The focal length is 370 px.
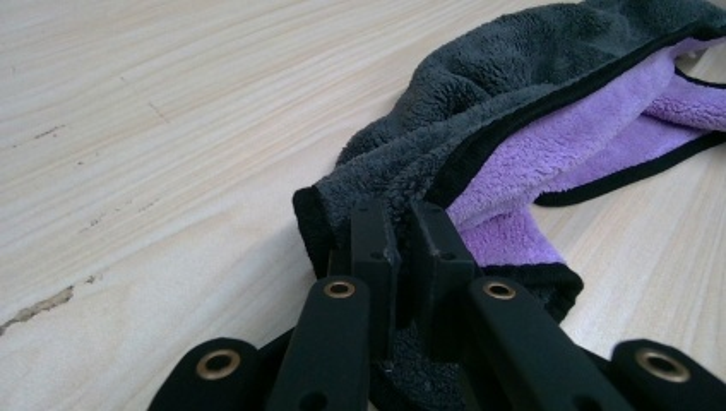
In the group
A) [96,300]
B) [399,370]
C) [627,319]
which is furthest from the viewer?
[627,319]

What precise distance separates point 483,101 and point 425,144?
0.06m

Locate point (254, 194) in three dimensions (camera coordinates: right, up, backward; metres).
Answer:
(-0.049, 0.005, -0.168)

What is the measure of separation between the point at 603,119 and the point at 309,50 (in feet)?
0.55

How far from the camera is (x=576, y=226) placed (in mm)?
180

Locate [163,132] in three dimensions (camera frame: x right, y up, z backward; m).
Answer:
(-0.098, 0.036, -0.181)

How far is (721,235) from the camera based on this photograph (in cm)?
18.9

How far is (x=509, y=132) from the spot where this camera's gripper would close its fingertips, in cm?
5.7

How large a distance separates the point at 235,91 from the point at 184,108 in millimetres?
28

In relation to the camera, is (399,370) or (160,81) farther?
(160,81)

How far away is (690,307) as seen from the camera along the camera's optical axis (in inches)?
6.43

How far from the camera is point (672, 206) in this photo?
0.643ft

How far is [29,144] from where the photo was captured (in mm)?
168

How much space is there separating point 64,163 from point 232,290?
10.0 centimetres

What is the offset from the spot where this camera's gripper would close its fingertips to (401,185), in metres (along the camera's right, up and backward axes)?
(0.002, 0.014, 0.000)

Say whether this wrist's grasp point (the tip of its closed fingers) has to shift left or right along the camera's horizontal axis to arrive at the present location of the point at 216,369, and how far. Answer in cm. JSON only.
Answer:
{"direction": "left", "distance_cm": 3.2}

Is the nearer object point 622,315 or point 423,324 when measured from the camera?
point 423,324

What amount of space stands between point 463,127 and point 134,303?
0.14 meters

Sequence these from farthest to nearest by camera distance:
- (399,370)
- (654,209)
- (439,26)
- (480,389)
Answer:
(439,26) → (654,209) → (399,370) → (480,389)

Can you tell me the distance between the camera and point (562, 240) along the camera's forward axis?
0.17 meters

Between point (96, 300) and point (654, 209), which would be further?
point (654, 209)

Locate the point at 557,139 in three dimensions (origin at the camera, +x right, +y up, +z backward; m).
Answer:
(0.085, 0.029, -0.161)

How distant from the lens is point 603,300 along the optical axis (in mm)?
160

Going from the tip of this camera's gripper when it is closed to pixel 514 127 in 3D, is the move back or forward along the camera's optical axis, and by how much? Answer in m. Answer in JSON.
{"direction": "forward", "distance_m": 0.020}

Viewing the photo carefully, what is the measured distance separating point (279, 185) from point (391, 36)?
5.66 inches

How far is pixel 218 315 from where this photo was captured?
0.14m

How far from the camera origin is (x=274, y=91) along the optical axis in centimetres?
20.7
